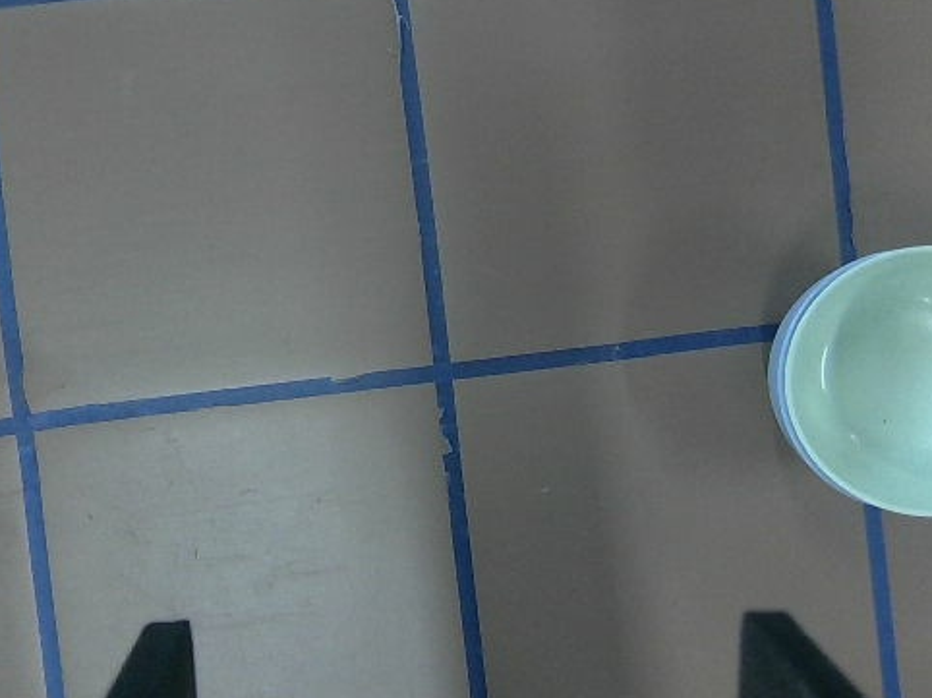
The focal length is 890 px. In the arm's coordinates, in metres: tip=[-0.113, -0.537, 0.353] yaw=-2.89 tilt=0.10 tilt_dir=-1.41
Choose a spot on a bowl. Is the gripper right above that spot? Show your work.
Bowl: pixel (886, 358)
Where the gripper would land: (408, 411)
Gap right in the picture ≈ 0.275 m
Gap up in the picture ≈ 0.029 m
Picture right, in the arm's axes = (cos(yaw), sin(yaw)) = (cos(-2.89), sin(-2.89)) = (-0.969, -0.249)
Picture up, in the arm's axes = (-sin(yaw), cos(yaw)) = (0.249, -0.969)
Move = gap right * picture right + gap up * picture up = 0.275 * (-0.969, -0.249) + 0.029 * (0.249, -0.969) = (-0.259, -0.097) m
Goal = tip + move = (-0.113, -0.537) + (-0.259, -0.097) = (-0.372, -0.634) m
Length of the move = sqrt((-0.259)^2 + (-0.097)^2) = 0.277 m
Lined up (within 0.02 m)? 0.277 >= 0.02, so no
